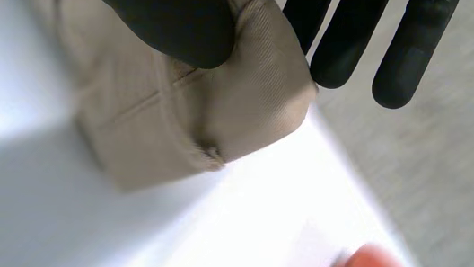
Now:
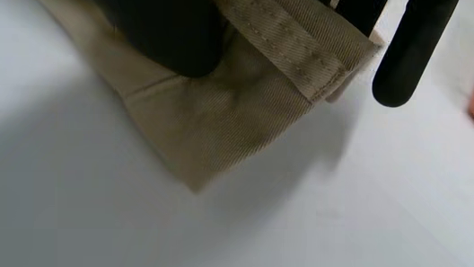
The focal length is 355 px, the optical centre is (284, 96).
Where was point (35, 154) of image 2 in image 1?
out of view
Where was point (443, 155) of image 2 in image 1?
out of view
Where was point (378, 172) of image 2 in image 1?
out of view
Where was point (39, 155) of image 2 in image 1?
out of view
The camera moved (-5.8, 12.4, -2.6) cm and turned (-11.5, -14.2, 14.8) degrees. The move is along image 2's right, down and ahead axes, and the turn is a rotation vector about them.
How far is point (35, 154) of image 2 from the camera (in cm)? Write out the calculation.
Same point in image 1: out of view, so can't triangulate
Estimated depth: about 10.3 cm
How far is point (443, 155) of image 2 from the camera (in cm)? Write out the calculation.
Same point in image 1: out of view, so can't triangulate
Estimated depth: about 21.1 cm
